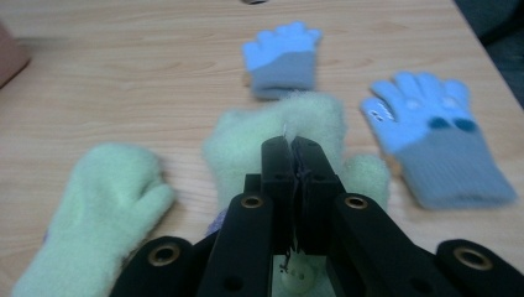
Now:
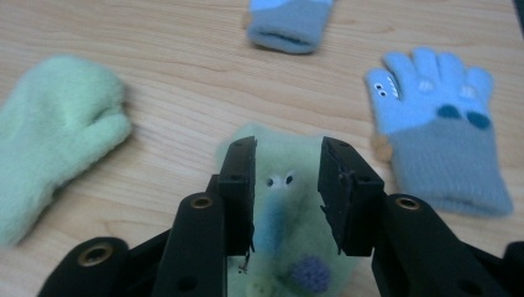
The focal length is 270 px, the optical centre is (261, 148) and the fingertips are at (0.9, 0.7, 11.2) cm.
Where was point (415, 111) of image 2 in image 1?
[411, 128]
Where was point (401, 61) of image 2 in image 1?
[386, 87]
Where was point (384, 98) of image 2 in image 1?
[382, 122]
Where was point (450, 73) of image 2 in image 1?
[430, 89]
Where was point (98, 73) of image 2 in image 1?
[138, 153]
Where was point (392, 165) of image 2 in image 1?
[404, 179]
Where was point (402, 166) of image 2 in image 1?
[413, 178]
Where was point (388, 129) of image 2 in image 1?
[392, 148]
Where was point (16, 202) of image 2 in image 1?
[95, 279]
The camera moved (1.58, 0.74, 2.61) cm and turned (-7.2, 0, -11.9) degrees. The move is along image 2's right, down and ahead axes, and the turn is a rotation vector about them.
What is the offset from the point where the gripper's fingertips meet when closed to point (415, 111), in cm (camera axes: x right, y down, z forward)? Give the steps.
Same point in image 1: (411, 128)
Lens distortion: small
Without the rotation = (411, 128) rotated by (7.2, 0, 11.9) degrees = (417, 126)
Shift in y = 126 - 111 = 15 px
Pixels from centre = 126 - 148 = -22 px
Depth = (focal length · move down - pixels from centre · move ahead) / shift = (270 · 0.74 - (-22) · 2.61) / 15 = (199.8 - (-57.42)) / 15 = 257.22 / 15 = 17.1 cm
Right of the camera ≈ 9.9 cm
Down from the camera ≈ -2.3 cm
From the fingertips = (right, down, depth) - fingertips = (9.9, -2.3, 17.1) - (0.9, 0.7, 11.2) = (9.0, -3.0, 5.9) cm
Between the fingers? no
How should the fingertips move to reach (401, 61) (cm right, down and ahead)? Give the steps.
Same point in image 1: (386, 87)
Lens distortion: small
Without the rotation = (386, 87) rotated by (7.2, 0, 11.9) degrees = (404, 79)
Shift in y = 79 - 61 = 18 px
Pixels from centre = 79 - 148 = -69 px
Depth = (focal length · move down - pixels from centre · move ahead) / shift = (270 · 0.74 - (-69) · 2.61) / 18 = (199.8 - (-180.09)) / 18 = 379.89 / 18 = 21.1 cm
Right of the camera = (x - centre x) · depth / focal length = (401 - 261) · 21.1 / 270 = 10.9 cm
Down from the camera = (y - centre y) · depth / focal length = (61 - 148) · 21.1 / 270 = -6.8 cm
From the fingertips = (right, down, depth) - fingertips = (10.9, -6.8, 21.1) - (0.9, 0.7, 11.2) = (10.0, -7.5, 9.9) cm
Between the fingers? no
